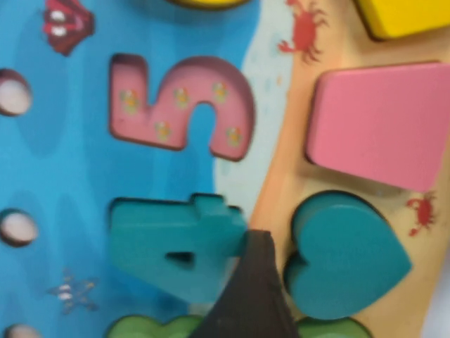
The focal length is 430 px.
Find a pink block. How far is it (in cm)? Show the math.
Location: (380, 120)
Endpoints: (369, 178), (391, 66)
Size in pixels = √((391 − 369)² + (178 − 66)²) = 114 px
Actual size ≈ 2.9 cm
Distance = focal length × actual size / size in pixels = 430 × 2.9 / 114 = 10.9 cm
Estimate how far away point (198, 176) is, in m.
0.123
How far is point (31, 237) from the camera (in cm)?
12.9
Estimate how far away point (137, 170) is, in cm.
12.2
